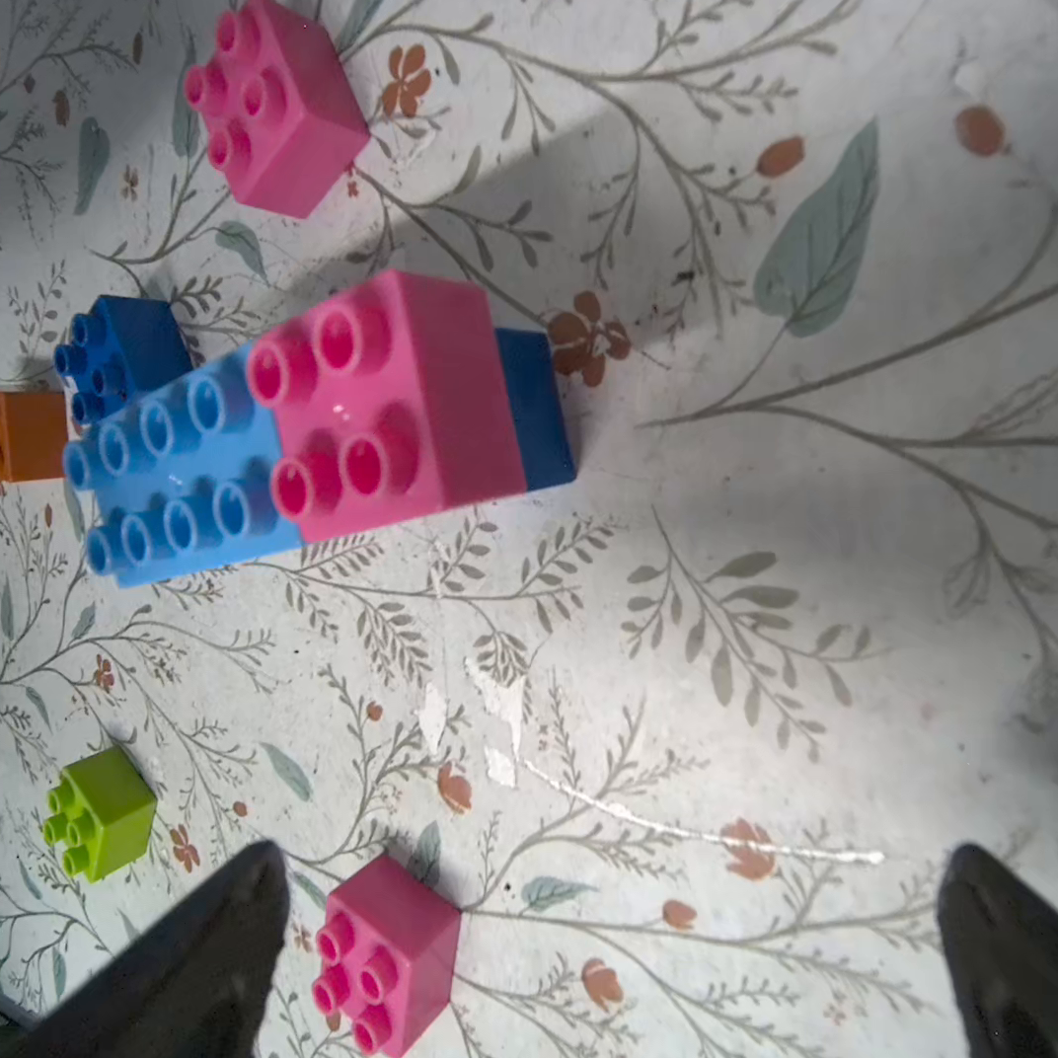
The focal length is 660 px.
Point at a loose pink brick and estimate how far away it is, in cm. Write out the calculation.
Pixel: (390, 956)
Endpoints: (326, 909), (444, 1009)
Apparent size = sqrt((444 - 326)^2 + (1009 - 909)^2) = 155 px
Physical size ≈ 4.2 cm
Depth = focal length * physical size / apparent size = 660 * 4.2 / 155 = 17.9 cm
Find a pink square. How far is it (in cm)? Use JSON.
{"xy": [390, 402], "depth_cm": 9.3}
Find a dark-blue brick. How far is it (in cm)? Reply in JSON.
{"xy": [537, 413], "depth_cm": 13.9}
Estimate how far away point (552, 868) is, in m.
0.165
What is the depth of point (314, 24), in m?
0.164
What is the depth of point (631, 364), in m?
0.137
